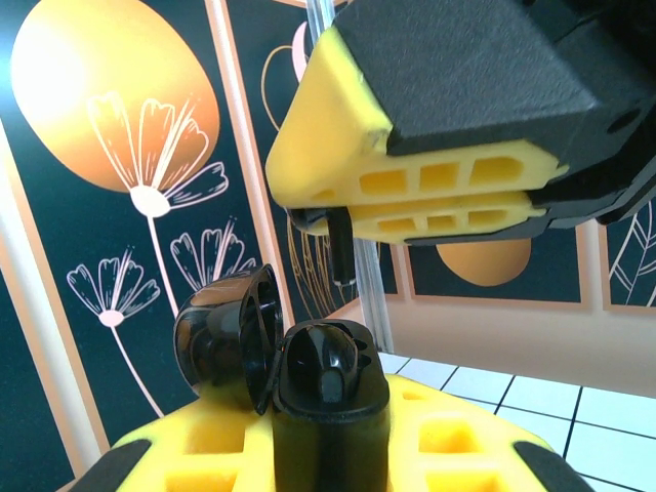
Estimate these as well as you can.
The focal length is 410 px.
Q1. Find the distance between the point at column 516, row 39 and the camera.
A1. About 7.3 centimetres

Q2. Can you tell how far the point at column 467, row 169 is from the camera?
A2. About 8.3 centimetres

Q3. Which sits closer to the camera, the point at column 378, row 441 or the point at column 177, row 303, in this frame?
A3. The point at column 378, row 441

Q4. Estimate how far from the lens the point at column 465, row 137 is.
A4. About 7.3 centimetres

